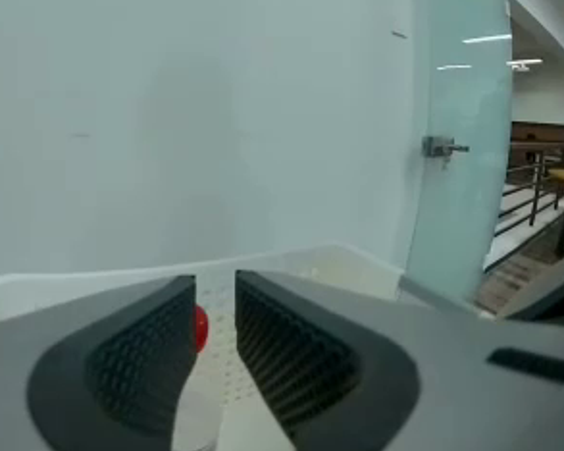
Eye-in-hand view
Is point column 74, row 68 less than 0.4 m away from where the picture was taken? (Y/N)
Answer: N
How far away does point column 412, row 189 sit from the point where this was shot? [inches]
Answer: It's roughly 48.2 in from the lens.
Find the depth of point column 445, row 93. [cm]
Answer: Looks like 116.2 cm.
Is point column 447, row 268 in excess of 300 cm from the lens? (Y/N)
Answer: N
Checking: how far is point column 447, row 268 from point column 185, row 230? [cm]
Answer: I'd say 132.8 cm.
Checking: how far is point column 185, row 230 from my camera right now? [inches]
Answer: Around 31.4 in.
